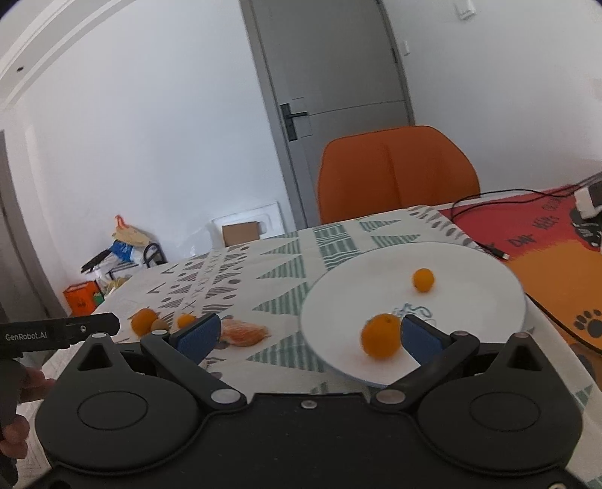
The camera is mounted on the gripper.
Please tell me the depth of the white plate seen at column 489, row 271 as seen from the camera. Around 238 millimetres.
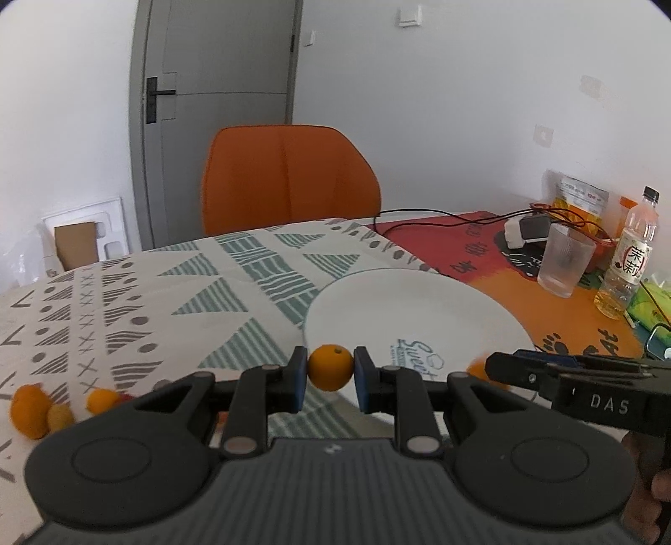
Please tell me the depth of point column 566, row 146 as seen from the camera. Around 551 millimetres.
